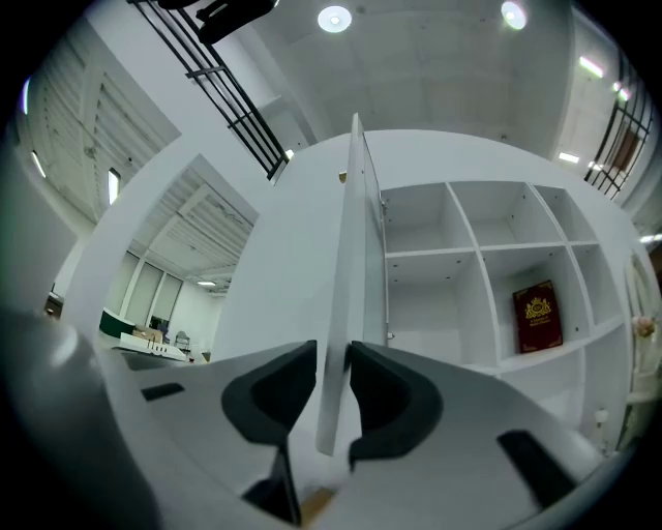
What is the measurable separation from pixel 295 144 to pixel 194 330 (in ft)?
22.93

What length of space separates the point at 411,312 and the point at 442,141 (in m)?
1.60

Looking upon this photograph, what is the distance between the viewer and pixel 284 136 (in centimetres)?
303.4

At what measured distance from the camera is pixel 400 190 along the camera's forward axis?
0.58m

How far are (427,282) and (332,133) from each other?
5.04 m

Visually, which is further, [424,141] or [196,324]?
[196,324]

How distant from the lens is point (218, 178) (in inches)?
42.96

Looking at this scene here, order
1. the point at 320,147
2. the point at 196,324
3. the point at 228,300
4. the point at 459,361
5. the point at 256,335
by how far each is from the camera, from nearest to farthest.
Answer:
the point at 459,361 → the point at 256,335 → the point at 228,300 → the point at 320,147 → the point at 196,324

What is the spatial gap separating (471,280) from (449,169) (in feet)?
3.17

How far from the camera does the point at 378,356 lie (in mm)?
78

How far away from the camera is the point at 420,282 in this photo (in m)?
0.56

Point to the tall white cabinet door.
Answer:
[347, 259]

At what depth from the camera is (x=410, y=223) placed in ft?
2.32

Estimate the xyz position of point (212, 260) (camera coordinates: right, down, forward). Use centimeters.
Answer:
(-288.7, -9.5, 319.8)

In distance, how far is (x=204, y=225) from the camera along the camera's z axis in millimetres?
2035

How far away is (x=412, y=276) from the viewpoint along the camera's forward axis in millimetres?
530

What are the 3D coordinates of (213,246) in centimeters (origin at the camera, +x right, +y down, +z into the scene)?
(-232.5, -33.9, 259.7)

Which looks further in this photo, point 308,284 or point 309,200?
point 309,200
